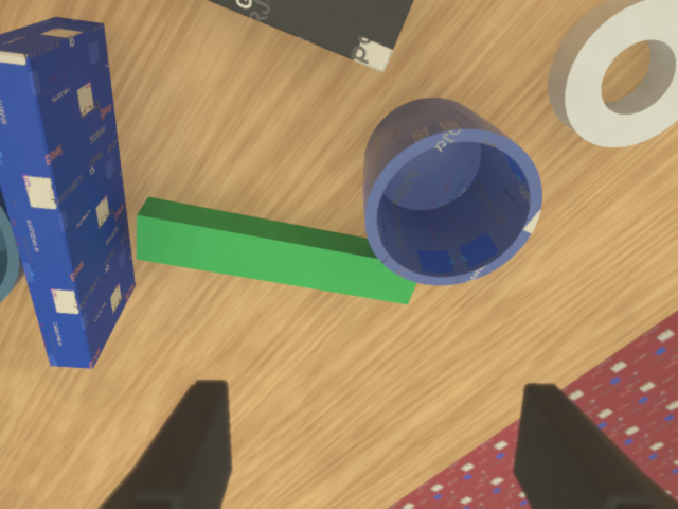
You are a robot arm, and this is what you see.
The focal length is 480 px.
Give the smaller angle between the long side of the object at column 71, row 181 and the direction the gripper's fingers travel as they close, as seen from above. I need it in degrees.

83°

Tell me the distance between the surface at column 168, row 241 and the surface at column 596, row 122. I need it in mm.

216 millimeters

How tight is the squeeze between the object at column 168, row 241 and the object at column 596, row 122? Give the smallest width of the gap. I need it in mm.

99 millimeters

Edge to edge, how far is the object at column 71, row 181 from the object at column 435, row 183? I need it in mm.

118 millimeters

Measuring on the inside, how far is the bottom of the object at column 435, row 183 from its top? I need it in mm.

56 millimeters

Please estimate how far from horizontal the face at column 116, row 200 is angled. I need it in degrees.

90°

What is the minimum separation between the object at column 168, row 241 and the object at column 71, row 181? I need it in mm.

9 millimeters

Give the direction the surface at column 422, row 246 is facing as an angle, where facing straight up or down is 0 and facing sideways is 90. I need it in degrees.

86°

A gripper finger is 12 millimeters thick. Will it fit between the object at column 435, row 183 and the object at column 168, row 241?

yes

